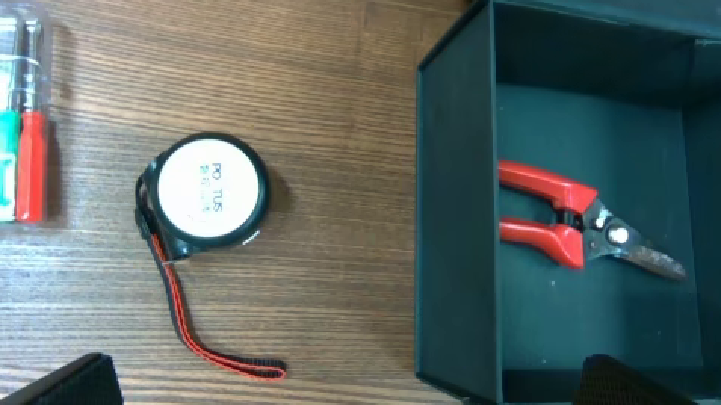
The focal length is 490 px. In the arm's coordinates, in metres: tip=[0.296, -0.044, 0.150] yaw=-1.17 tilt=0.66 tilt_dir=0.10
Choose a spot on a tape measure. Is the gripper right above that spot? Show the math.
Tape measure: at (204, 182)
Where the gripper would land: (276, 321)
Gap right in the image: about -0.038 m
Gap up in the image: about 0.063 m
Image right, in the arm's axes = (cos(yaw), sin(yaw)) = (cos(-1.17), sin(-1.17)) = (0.390, -0.921)
Image up, in the arm's axes = (-sin(yaw), cos(yaw)) = (0.921, 0.390)
Move = gap right * image right + gap up * image up = -0.038 * (0.390, -0.921) + 0.063 * (0.921, 0.390) = (0.043, 0.060) m
New position = tip + move = (0.296, -0.044) + (0.043, 0.060) = (0.339, 0.016) m
Length of the move = sqrt(0.043^2 + 0.060^2) = 0.074 m
Lined up (within 0.02 m)? 0.074 >= 0.02, so no
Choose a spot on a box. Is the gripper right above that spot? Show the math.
Box: at (614, 74)
Where the gripper would land: (276, 321)
Gap right in the image: about 0.191 m
Gap up in the image: about 0.143 m
Image right, in the arm's axes = (cos(yaw), sin(yaw)) = (cos(-1.17), sin(-1.17)) = (0.390, -0.921)
Image up, in the arm's axes = (-sin(yaw), cos(yaw)) = (0.921, 0.390)
Move = gap right * image right + gap up * image up = 0.191 * (0.390, -0.921) + 0.143 * (0.921, 0.390) = (0.206, -0.120) m
New position = tip + move = (0.296, -0.044) + (0.206, -0.120) = (0.502, -0.164) m
Length of the move = sqrt(0.206^2 + (-0.120)^2) = 0.238 m
Lined up (within 0.02 m)? 0.238 >= 0.02, so no
